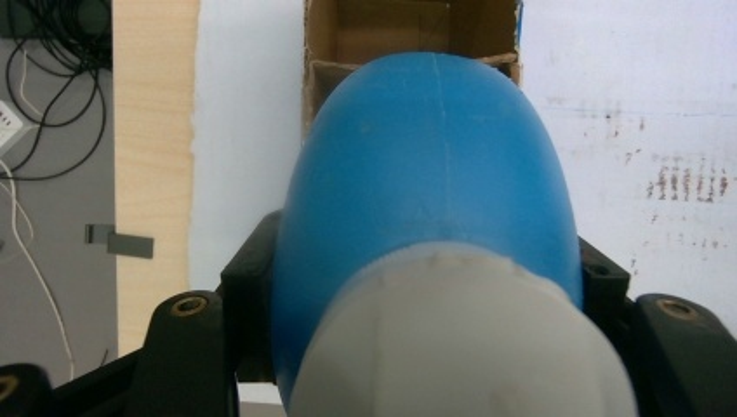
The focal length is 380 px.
- What's the distance to the surface at column 630, row 329 from the camera position?
A) 11.4cm B) 8.0cm
- B)
- What's the distance to the surface at column 165, row 386 from the camera position?
A) 10.3cm B) 17.5cm C) 3.5cm D) 6.0cm
- D)
- What's the distance to the surface at column 59, row 350 from the camera position?
A) 109.0cm B) 72.4cm C) 163.9cm
- A)
